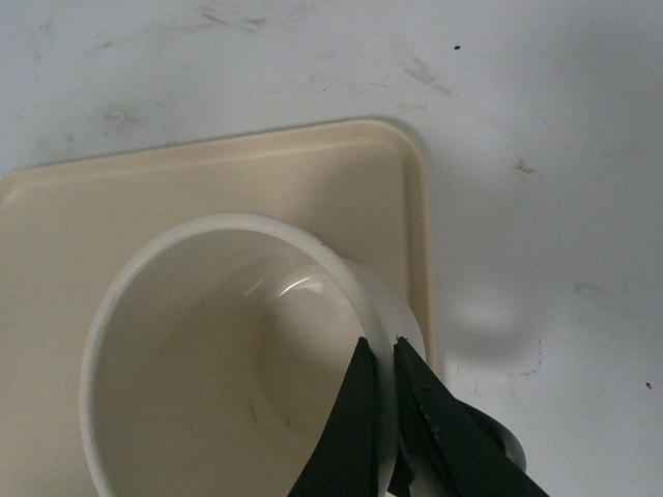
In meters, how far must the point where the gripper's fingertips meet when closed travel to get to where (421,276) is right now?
0.104

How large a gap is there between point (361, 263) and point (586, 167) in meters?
0.115

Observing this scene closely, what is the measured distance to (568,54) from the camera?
0.660 feet

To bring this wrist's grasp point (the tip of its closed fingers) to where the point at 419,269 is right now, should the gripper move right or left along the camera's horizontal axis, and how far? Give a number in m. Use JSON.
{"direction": "right", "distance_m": 0.034}

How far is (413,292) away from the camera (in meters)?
0.200

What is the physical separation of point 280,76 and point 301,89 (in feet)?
0.059

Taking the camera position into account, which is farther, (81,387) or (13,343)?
(13,343)

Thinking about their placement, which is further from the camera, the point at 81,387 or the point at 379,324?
the point at 81,387

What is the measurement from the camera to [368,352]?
0.092 metres

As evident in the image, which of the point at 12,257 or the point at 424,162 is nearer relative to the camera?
the point at 424,162

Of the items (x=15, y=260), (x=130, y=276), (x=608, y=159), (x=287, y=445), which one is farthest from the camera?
(x=15, y=260)

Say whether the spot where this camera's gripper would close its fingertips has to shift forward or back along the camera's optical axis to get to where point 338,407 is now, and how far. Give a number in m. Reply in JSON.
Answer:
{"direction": "back", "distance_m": 0.024}

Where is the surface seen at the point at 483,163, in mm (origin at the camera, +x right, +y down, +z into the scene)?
(75, -45, 204)

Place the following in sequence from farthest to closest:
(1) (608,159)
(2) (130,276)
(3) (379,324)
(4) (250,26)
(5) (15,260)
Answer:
(5) (15,260) → (4) (250,26) → (1) (608,159) → (2) (130,276) → (3) (379,324)

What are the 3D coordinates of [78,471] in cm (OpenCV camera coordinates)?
(-14.8, 12.7, 23.8)

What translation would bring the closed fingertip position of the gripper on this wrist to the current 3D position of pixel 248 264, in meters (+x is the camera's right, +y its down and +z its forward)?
(-0.037, -0.019, 0.045)

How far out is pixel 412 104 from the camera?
21.8 cm

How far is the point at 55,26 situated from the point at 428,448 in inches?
15.38

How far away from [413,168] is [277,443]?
141 millimetres

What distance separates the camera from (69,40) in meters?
0.303

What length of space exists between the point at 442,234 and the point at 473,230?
0.015m

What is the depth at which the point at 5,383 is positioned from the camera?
0.263 metres

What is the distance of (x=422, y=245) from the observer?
0.199 m

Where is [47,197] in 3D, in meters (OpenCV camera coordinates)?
(-0.195, -0.039, 0.279)

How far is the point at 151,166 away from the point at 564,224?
233mm

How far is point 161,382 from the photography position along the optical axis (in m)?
0.134

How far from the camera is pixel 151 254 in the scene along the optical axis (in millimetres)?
108
